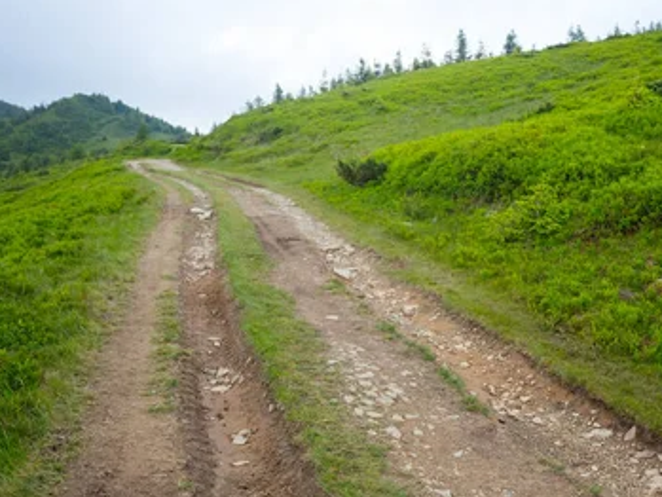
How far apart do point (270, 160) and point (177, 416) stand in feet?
144

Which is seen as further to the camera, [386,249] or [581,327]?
[386,249]

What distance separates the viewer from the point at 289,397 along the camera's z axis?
8.96m

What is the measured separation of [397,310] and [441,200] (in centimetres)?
970

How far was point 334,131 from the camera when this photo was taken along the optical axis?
183 ft

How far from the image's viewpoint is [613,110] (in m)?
23.2

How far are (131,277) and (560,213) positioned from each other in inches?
523

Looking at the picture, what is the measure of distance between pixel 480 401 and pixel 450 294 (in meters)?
4.95

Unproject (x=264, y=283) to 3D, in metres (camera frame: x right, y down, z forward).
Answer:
(-1.91, 1.02, 15.22)

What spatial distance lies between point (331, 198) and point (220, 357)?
18393mm

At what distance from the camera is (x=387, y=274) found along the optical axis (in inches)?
652

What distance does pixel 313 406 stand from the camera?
871cm

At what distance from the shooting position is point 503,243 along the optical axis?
1672cm

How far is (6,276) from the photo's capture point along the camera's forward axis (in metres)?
14.5

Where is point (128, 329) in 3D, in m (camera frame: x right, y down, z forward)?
(-4.64, 1.85, 12.08)

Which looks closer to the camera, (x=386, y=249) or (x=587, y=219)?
(x=587, y=219)

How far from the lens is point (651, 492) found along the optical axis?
23.4 ft

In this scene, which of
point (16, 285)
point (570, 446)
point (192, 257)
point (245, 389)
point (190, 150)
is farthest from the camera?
point (190, 150)

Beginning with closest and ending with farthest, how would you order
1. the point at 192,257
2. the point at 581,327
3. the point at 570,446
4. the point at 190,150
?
the point at 570,446
the point at 581,327
the point at 192,257
the point at 190,150

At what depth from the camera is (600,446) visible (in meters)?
8.22

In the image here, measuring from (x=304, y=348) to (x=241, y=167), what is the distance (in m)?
41.7

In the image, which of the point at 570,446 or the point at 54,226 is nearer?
the point at 570,446

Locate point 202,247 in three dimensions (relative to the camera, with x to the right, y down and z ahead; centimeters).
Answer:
(-478, -2, 1962)
